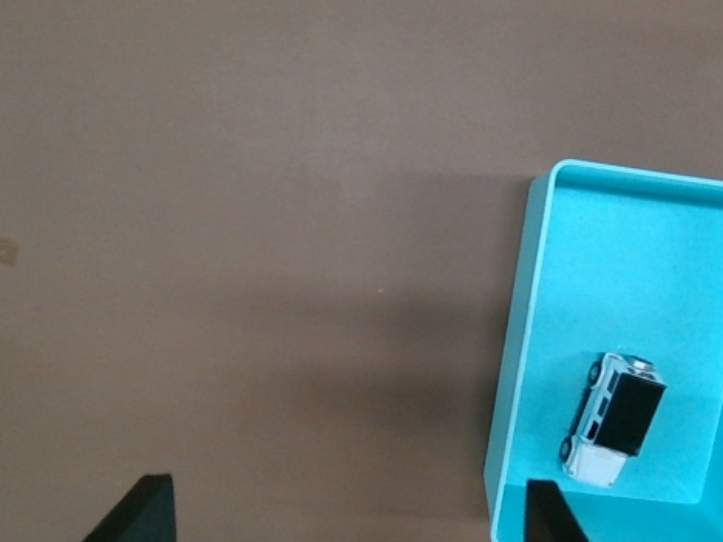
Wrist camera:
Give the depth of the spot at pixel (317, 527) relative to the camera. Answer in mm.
Roughly 587 mm.
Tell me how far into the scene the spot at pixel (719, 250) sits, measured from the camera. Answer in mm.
Roughly 536 mm.
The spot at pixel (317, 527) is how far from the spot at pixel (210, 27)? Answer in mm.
Roughly 478 mm.
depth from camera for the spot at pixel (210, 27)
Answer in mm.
Roughly 533 mm.
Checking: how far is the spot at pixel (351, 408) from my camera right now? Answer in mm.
Roughly 571 mm.
